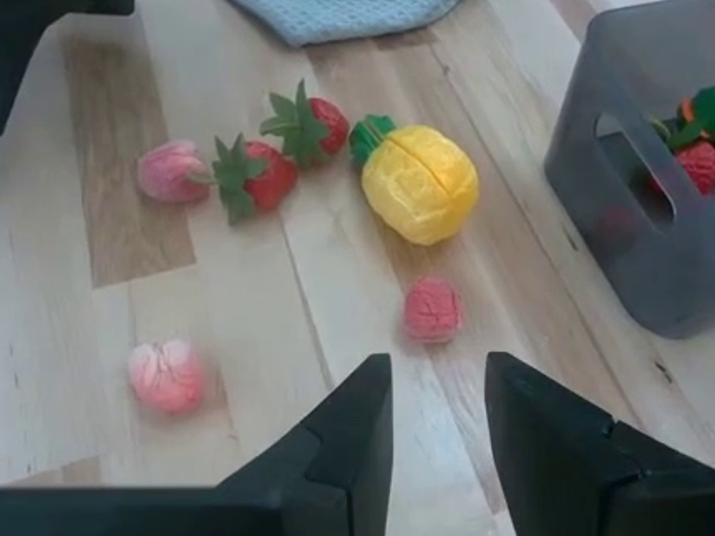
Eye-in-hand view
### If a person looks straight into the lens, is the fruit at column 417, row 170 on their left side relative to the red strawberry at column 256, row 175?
yes

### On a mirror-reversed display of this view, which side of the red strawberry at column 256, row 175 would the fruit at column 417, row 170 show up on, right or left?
left

